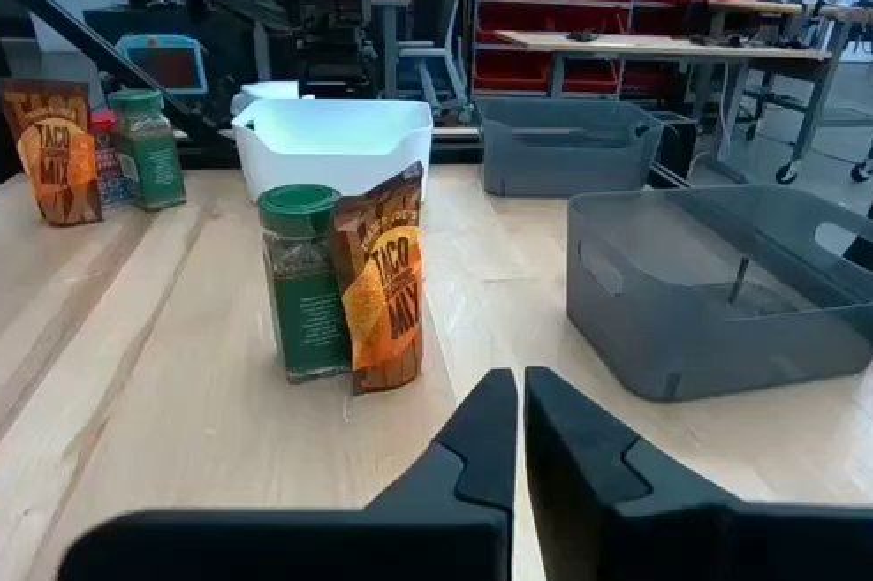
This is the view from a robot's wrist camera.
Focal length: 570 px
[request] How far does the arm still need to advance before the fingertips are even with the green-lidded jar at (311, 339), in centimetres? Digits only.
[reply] 20.2
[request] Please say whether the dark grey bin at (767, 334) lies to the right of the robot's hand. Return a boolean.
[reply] True
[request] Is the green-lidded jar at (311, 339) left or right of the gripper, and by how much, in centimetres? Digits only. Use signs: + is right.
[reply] -9.5
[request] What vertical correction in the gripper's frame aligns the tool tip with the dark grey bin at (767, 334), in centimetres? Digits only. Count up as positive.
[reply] -7.6
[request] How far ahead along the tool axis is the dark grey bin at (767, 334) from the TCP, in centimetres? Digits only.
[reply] 18.8
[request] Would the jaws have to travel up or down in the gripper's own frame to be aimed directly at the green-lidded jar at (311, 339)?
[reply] down
